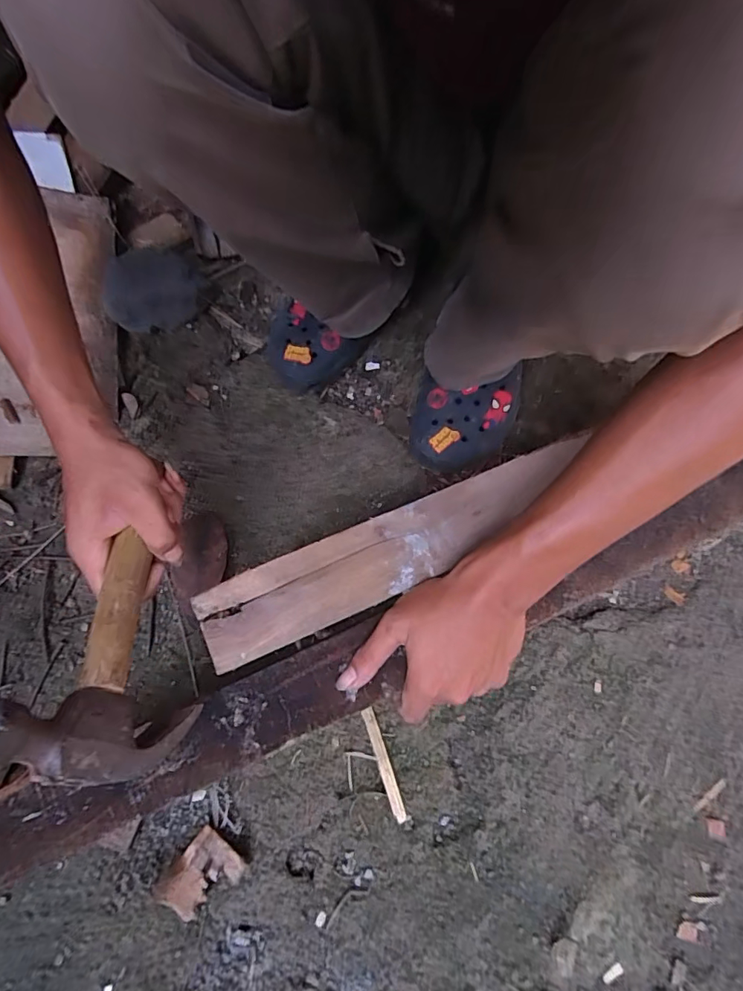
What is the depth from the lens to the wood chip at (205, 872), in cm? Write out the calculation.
Opposite edges: (229, 843), (171, 911)
Real size across the line of sight ≈ 7.4 cm
Size in the image = √((229 − 171)² + (911 − 843)²) = 89 px
Focal length ≈ 490 px
Depth = focal length × real size ÷ size in the image = 490 × 7.4 ÷ 89 = 40.7 cm
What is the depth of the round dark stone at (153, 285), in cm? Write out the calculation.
Opposite edges: (102, 290), (204, 290)
Real size across the line of sight ≈ 11.9 cm
Size in the image = 204 − 102 = 102 px
Depth = focal length × real size ÷ size in the image = 490 × 11.9 ÷ 102 = 57.2 cm
